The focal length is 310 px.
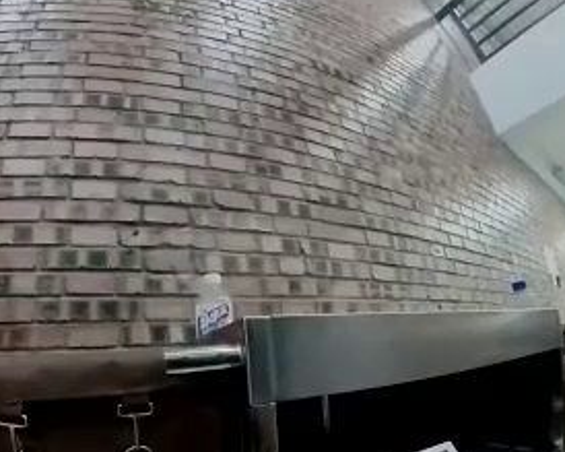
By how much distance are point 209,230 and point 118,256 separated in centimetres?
24.5

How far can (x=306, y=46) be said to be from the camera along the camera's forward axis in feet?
4.764

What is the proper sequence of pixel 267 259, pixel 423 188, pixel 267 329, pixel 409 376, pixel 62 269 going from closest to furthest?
pixel 267 329
pixel 409 376
pixel 62 269
pixel 267 259
pixel 423 188

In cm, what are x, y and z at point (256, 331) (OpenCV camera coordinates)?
(-2.0, 9.0, 26.2)

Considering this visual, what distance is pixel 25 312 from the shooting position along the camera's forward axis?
498 mm

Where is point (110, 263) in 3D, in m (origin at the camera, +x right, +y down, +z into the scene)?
(-0.387, 0.068, 0.640)

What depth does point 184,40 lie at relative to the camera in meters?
1.084

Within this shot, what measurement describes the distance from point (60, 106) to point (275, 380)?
0.907 metres

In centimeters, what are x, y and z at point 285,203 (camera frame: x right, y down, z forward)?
(1.0, -6.8, 97.9)

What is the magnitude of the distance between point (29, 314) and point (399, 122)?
167.5 centimetres

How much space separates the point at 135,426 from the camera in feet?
0.634

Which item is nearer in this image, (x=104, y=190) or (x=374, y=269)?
(x=104, y=190)

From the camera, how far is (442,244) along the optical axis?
137.9 centimetres

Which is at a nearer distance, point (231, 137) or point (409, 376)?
point (409, 376)

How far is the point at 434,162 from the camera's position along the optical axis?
5.343ft

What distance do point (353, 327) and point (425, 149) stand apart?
5.087 ft

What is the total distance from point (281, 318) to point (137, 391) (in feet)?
0.466

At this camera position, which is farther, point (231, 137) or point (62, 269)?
point (231, 137)

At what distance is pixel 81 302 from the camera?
22.46 inches

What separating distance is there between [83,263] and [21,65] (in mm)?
683

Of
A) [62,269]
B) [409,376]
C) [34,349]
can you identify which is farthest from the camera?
[62,269]

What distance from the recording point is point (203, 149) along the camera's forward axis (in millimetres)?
907

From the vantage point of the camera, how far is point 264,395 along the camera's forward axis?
24.2cm
